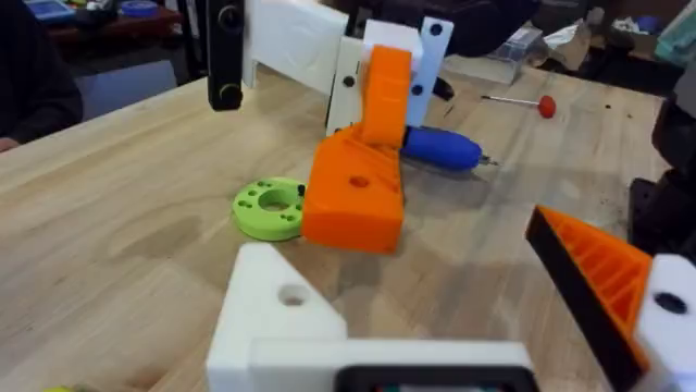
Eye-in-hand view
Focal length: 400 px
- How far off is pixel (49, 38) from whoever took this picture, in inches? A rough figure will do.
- Pixel (49, 38) sits about 41 inches away.
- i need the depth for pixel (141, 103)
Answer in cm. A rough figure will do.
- 63 centimeters from the camera.
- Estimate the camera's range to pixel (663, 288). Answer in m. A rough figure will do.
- That's 0.11 meters.
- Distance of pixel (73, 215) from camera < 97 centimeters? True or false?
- True.
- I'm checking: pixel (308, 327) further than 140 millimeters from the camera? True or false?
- False.
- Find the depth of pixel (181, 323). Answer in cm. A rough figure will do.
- It's 32 centimeters away.
